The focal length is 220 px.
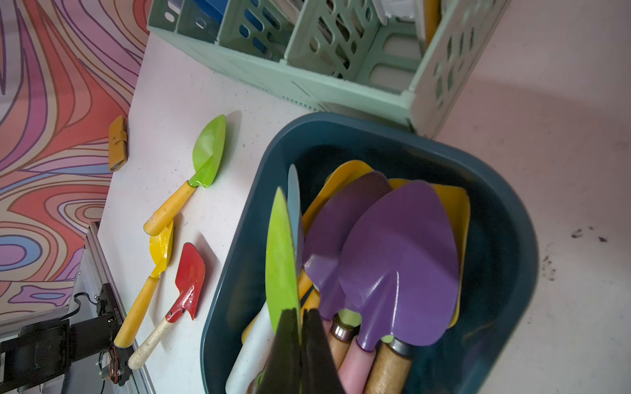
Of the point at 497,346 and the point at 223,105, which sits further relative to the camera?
the point at 223,105

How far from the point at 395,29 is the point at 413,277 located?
185 mm

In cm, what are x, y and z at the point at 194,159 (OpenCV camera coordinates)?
(-16.6, -5.2, 33.4)

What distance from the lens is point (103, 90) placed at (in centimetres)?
51.1

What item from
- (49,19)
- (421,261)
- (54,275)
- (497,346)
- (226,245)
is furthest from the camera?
(54,275)

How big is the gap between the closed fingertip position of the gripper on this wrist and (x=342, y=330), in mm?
93

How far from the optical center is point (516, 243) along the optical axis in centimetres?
9.5

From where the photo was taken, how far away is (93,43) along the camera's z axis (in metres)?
0.469

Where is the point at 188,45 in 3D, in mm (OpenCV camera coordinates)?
(-118, -143, 224)

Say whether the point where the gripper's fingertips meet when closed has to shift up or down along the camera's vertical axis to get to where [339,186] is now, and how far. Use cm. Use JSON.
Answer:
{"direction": "up", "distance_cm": 5.7}

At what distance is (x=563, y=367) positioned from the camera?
0.411 ft

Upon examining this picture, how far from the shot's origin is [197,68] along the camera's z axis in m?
0.364

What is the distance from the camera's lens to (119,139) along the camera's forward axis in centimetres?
49.4

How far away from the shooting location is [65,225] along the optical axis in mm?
574

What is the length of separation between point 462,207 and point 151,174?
49.4cm

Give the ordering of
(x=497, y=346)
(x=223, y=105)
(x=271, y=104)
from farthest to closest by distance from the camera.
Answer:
(x=223, y=105) → (x=271, y=104) → (x=497, y=346)

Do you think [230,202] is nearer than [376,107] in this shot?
No

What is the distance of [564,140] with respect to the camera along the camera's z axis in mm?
131

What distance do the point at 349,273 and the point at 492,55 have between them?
174mm

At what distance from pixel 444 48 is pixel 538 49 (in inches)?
3.71

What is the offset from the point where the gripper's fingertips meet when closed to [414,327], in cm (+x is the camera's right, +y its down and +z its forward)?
(6.7, 2.5, 4.0)

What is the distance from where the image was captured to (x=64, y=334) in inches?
15.03

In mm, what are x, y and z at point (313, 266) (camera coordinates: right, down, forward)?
(7, 53, 179)

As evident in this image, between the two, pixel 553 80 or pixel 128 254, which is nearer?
pixel 553 80

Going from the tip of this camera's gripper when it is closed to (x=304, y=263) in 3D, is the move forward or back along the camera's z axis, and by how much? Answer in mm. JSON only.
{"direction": "forward", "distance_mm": 85}

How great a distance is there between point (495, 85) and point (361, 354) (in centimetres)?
19.6

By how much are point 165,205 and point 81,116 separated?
1.290ft
